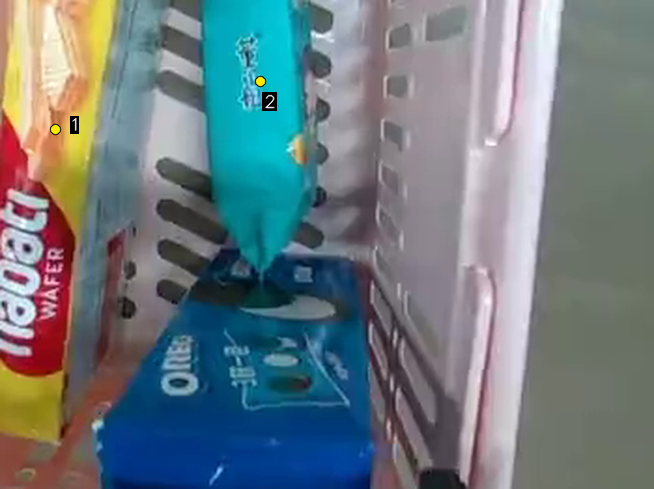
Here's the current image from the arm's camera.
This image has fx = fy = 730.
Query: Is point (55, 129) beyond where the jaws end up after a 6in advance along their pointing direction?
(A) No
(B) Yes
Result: (A) No
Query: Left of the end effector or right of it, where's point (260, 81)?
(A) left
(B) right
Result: (B) right
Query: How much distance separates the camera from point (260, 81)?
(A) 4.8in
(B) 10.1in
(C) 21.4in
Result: (B) 10.1in
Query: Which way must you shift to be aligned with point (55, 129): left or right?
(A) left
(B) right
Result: (A) left
